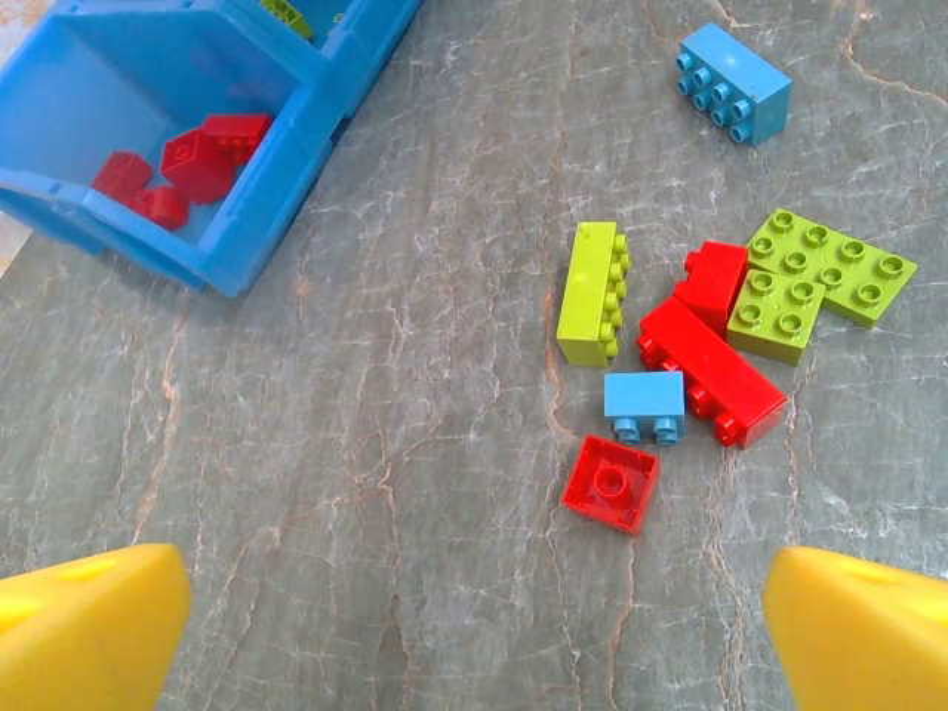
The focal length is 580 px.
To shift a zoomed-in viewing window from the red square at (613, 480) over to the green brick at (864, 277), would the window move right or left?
right
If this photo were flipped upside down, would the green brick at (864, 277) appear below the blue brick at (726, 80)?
no
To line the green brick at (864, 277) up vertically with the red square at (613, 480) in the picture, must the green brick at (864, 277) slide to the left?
yes
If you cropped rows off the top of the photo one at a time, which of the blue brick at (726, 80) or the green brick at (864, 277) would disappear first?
the blue brick
